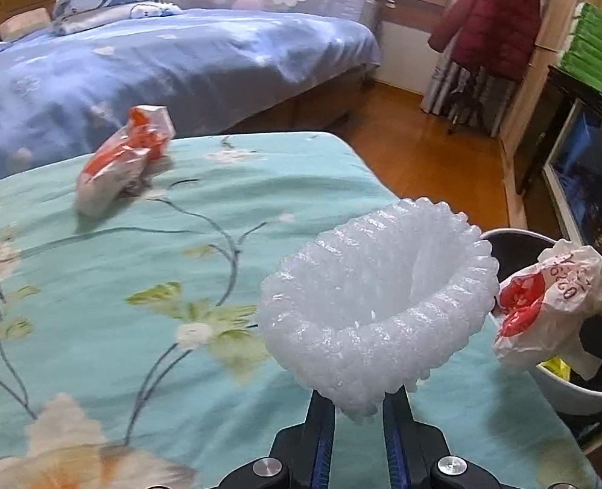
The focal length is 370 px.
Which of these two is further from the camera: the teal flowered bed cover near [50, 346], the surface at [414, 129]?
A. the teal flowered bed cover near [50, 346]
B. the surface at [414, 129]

B

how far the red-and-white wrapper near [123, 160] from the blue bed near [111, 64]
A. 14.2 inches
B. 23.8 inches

A

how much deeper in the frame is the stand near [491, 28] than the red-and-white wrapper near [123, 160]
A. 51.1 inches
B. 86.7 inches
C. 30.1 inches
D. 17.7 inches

A

